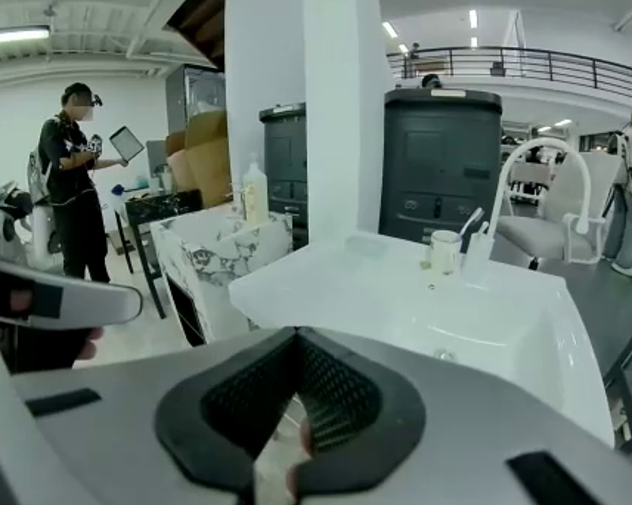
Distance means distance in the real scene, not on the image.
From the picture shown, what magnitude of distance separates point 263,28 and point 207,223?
134.0cm

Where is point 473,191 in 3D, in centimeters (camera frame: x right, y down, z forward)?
(65.7, -23.5, 80.1)

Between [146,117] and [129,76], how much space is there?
0.757 metres

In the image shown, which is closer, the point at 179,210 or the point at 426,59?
the point at 179,210

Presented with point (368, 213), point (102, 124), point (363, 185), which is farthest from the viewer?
point (102, 124)

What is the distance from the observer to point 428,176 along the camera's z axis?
84.1 cm

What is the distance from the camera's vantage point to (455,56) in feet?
12.775

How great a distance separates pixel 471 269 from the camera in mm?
501

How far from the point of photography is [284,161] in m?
1.212

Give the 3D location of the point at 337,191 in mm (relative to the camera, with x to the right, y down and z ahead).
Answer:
(76, -213, 754)

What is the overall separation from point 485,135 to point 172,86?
2650mm

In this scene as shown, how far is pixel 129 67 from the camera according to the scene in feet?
6.104

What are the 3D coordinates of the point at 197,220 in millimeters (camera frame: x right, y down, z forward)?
(-582, -145, 994)

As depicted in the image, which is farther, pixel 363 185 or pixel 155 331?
pixel 155 331

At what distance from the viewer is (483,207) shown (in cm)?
81.2

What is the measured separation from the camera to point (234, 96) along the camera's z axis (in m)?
1.171

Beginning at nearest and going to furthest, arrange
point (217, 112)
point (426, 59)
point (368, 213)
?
1. point (368, 213)
2. point (217, 112)
3. point (426, 59)

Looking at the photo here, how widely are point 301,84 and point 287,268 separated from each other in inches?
56.11

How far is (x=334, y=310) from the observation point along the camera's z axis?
43.3 cm

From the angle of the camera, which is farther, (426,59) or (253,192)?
(426,59)

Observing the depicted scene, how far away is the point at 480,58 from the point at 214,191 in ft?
22.532

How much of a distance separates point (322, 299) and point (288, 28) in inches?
68.15

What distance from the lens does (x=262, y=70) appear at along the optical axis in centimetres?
112.6
